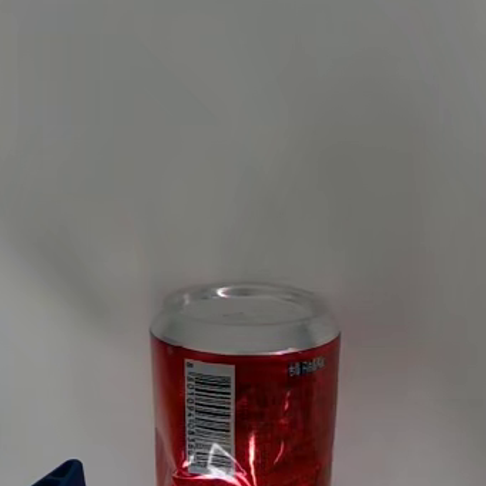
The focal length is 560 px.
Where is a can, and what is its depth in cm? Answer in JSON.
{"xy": [247, 404], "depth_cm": 13.4}
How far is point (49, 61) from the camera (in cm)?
17.0
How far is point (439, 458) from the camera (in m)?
0.188
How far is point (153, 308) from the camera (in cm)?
18.8
